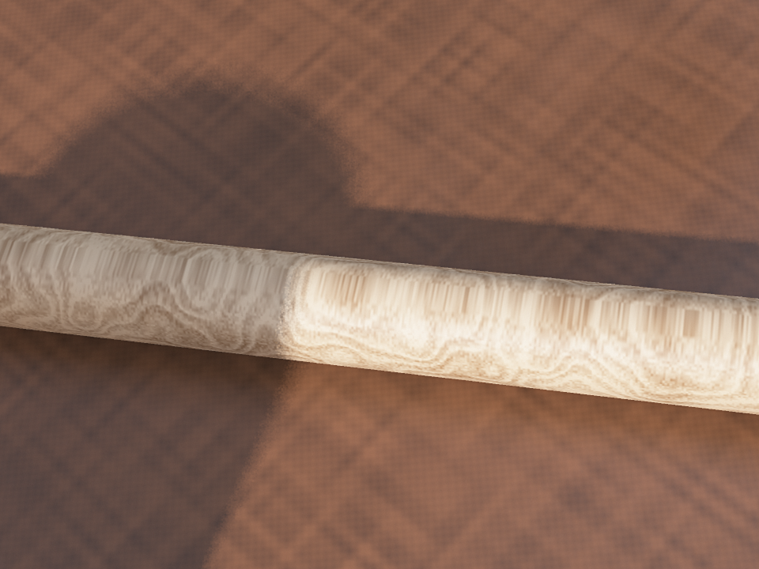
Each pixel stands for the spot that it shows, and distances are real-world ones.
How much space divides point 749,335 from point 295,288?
98mm

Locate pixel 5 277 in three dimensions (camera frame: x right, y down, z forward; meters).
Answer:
(-0.087, -0.002, 0.302)

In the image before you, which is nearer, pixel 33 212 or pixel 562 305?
pixel 562 305

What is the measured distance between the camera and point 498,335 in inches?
10.97

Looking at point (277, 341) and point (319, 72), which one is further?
point (319, 72)

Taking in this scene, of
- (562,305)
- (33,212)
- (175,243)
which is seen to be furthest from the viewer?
(33,212)

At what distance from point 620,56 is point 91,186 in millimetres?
144

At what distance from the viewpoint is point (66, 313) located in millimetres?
301

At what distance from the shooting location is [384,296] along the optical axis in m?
0.28

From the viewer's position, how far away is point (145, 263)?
0.975 ft

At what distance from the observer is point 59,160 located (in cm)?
34.8

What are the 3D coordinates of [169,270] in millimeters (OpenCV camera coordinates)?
(-48, -3, 295)

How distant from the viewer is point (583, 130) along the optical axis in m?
0.33

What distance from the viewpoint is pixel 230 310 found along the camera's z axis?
291 millimetres

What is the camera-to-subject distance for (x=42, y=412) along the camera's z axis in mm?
310

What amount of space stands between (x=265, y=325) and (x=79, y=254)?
0.158 feet

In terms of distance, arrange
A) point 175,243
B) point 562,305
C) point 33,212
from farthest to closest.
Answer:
point 33,212, point 175,243, point 562,305

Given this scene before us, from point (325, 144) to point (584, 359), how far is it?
0.332ft

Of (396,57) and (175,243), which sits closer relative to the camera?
(175,243)

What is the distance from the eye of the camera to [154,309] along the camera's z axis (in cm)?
29.5

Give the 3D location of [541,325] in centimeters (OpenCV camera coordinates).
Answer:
(3.5, 0.9, 27.7)

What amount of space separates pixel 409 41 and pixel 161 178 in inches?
3.04

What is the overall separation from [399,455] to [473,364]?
0.093 feet
